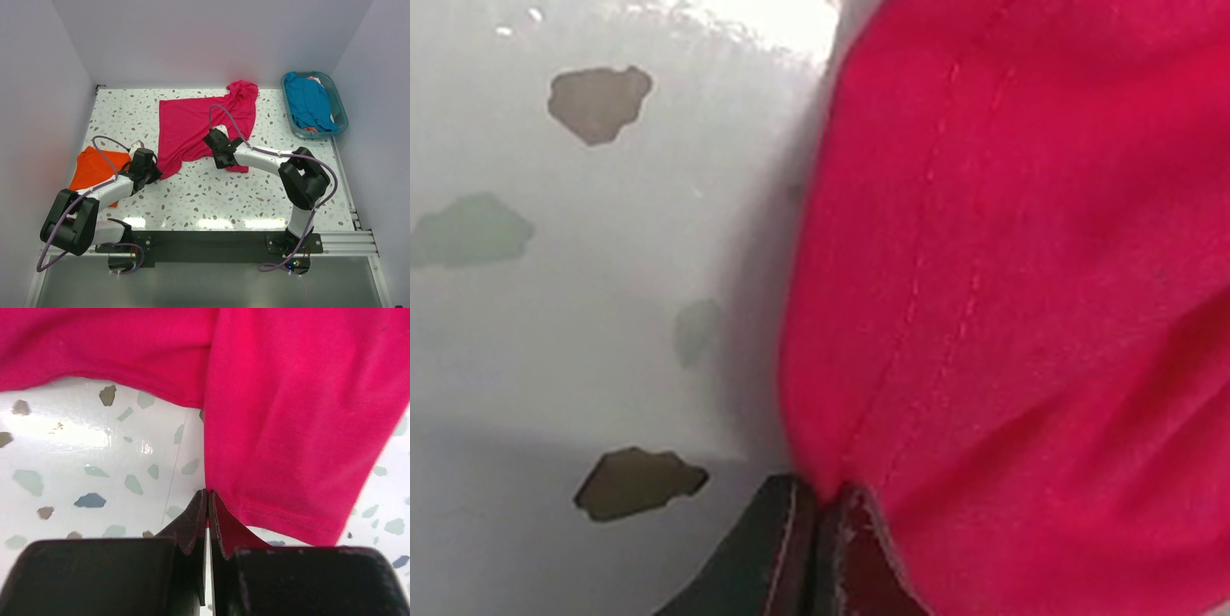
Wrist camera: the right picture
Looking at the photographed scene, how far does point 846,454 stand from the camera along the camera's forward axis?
149 mm

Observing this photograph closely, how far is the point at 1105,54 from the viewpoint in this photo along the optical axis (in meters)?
0.15

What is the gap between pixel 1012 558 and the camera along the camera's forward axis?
0.16 metres

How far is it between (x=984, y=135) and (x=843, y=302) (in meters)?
0.03

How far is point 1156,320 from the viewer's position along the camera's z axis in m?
0.15

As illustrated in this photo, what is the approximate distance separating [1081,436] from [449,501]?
79 millimetres

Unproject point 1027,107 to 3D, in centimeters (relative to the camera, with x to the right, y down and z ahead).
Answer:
(2.5, -2.4, 14.8)

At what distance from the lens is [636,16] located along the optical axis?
133 millimetres

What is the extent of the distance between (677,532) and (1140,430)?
0.06 meters

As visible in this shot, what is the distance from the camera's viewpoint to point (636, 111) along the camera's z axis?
0.14 metres

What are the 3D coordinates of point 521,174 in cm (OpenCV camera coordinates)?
(-3.2, -1.4, 13.2)

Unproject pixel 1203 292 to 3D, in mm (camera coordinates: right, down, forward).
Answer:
(49, -2, 154)

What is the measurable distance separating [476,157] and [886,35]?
0.05 meters

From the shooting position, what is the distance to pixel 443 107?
0.13m

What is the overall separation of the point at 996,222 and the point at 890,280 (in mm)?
15

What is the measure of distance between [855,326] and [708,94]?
32 mm

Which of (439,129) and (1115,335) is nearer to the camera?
(439,129)

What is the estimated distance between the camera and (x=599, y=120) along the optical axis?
134 mm

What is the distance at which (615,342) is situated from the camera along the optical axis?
0.14 metres
